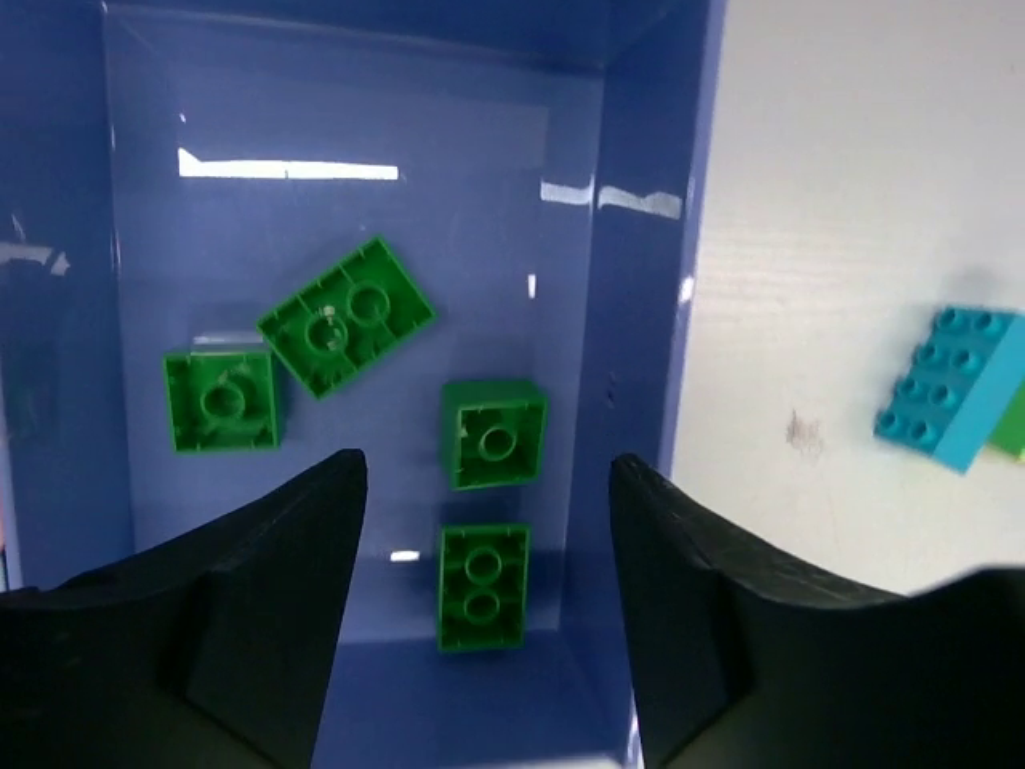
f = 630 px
If the robot picked up the green brick at pixel (364, 305) and carried it over to the medium-blue container at pixel (200, 151), would it move up or down in the image? -> Up
To move the green lego at pixel (492, 431) onto the spot where the green brick at pixel (364, 305) is, which way and how far in camera left/right, up/down and forward/back? Measure in centimeters. No need to be exact. -> 4 centimeters to the left; 4 centimeters up; 1 centimeter back
Someone wants to drag the medium-blue container at pixel (200, 151) to the green lego at pixel (492, 431). Do they drag it right or left in the picture? -> Right
Would a 7 centimeters gap between the fingers be too small for the green brick at pixel (364, 305)? (yes/no) -> No
